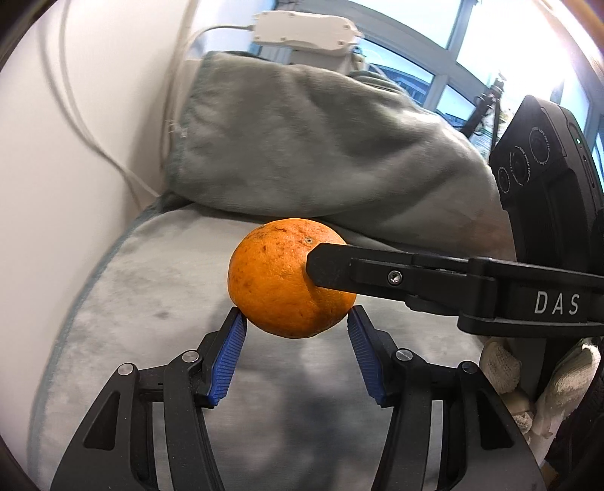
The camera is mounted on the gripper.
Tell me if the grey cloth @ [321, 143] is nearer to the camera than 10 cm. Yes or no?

no

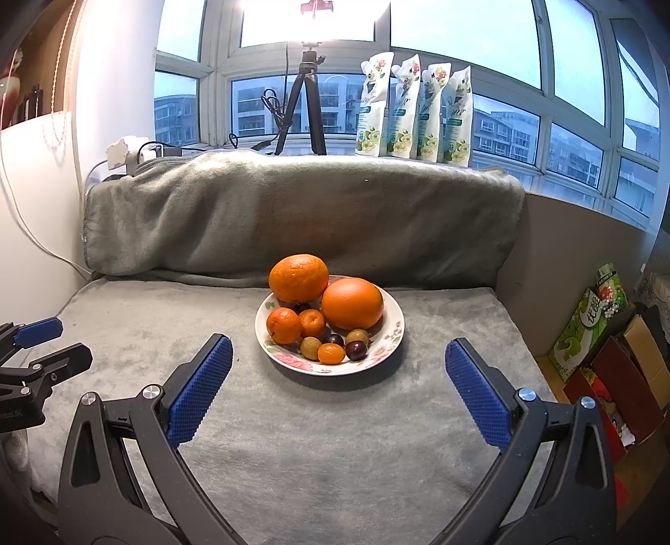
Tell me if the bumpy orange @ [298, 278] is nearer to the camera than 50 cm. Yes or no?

yes

